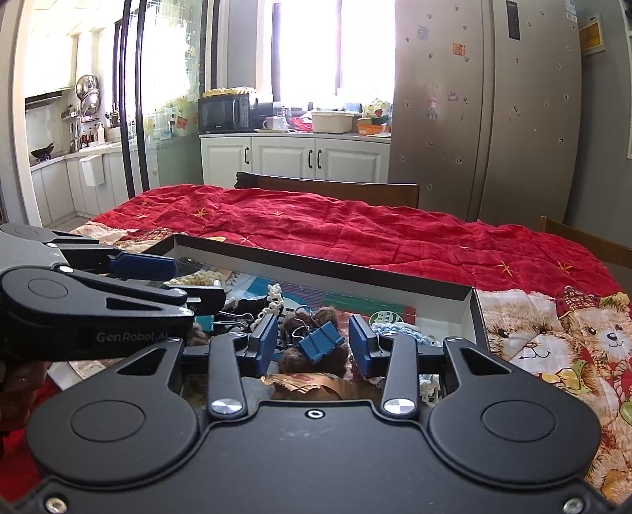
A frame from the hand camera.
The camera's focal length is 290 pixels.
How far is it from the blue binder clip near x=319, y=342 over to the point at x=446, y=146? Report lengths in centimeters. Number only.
122.2
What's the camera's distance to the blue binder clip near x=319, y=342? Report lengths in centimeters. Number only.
17.3
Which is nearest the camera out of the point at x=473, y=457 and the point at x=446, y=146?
point at x=473, y=457
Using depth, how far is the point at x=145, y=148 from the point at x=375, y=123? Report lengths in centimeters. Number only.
151.7
